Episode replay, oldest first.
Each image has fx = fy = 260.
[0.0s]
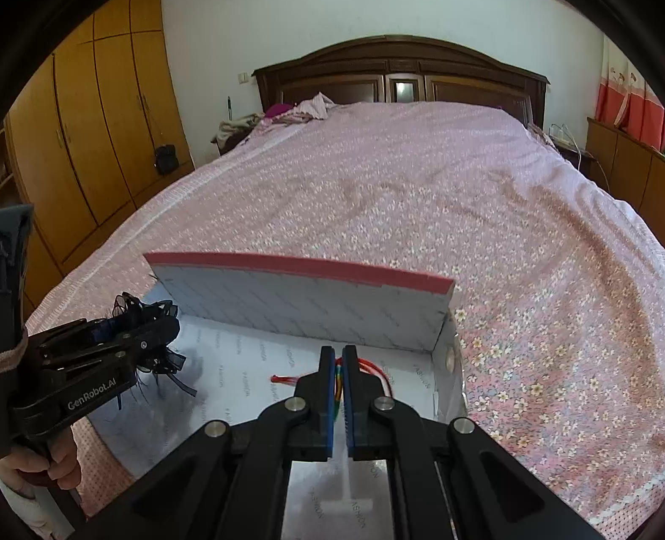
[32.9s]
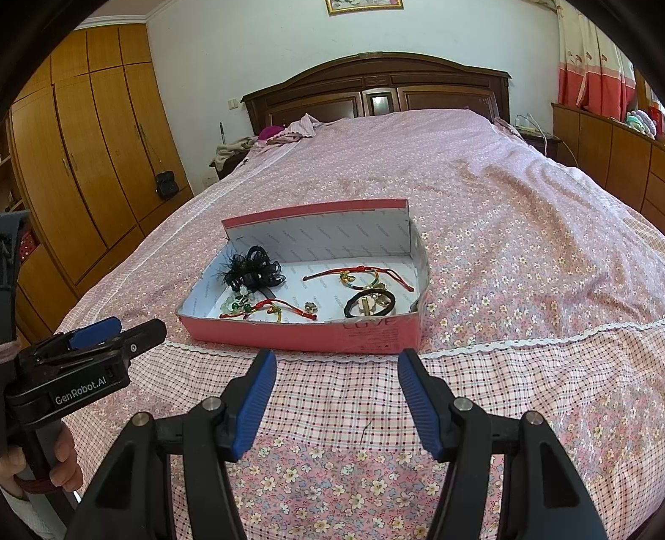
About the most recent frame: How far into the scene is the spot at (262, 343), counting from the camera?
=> 25.5 centimeters
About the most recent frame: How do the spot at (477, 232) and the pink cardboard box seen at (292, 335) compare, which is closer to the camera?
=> the pink cardboard box seen at (292, 335)
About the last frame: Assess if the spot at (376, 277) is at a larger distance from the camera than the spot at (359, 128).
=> no
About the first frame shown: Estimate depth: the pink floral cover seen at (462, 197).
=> 38.6 centimeters
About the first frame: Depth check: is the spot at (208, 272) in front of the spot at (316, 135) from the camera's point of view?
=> yes
